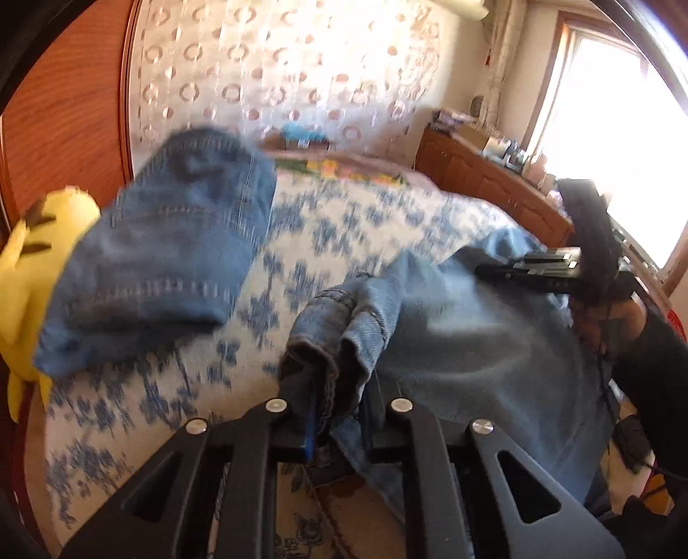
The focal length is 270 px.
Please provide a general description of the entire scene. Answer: A black gripper grasps a piece of blue denim above a bed covered with a blue and white floral sheet, while a folded denim item lies to the left beside a yellow plush toy. On the right, a dark-sleeved arm holds a black device that is also near the denim. A patterned curtain or wall covering, a cluttered wooden cabinet and a bright window appear in the background.
How far is the spot at pixel <473, 290> from me, looking through this camera? Answer in metres. Number only. Answer: 0.225
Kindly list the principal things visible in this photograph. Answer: Denim garments, bed, floral sheet, yellow plush toy, black gripper, hand holding a black device, cabinet, window
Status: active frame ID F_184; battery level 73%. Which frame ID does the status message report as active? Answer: F_184
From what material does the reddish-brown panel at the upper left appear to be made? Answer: Wood
